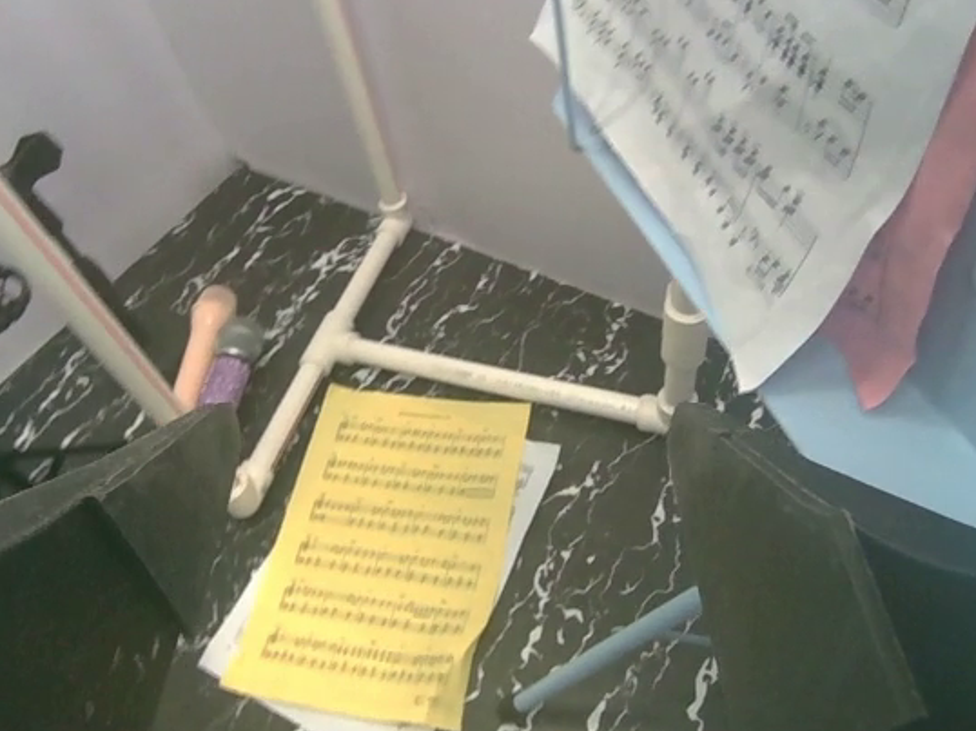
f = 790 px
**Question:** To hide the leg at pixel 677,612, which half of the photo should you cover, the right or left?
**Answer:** right

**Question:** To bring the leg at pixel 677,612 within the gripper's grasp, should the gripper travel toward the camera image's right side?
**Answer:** yes

